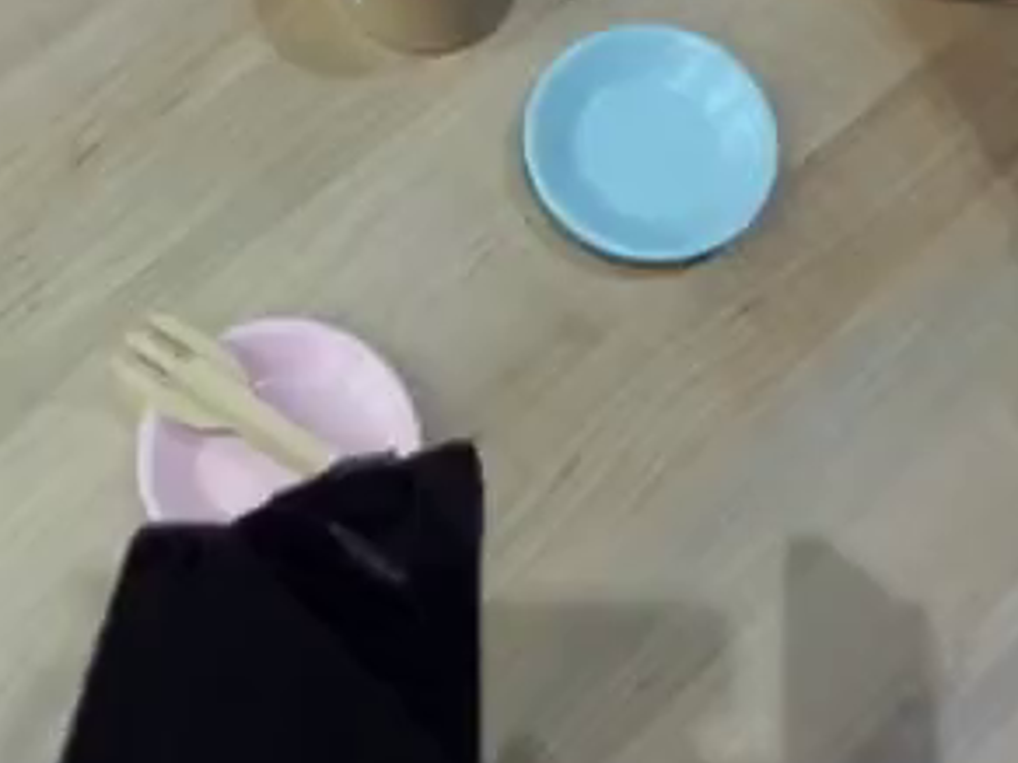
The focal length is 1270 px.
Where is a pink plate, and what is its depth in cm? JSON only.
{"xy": [323, 376], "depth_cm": 36.9}
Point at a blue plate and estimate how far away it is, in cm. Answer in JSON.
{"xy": [648, 106], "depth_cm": 40.2}
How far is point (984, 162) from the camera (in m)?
0.410
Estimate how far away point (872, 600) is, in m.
0.371
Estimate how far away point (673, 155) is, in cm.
39.9
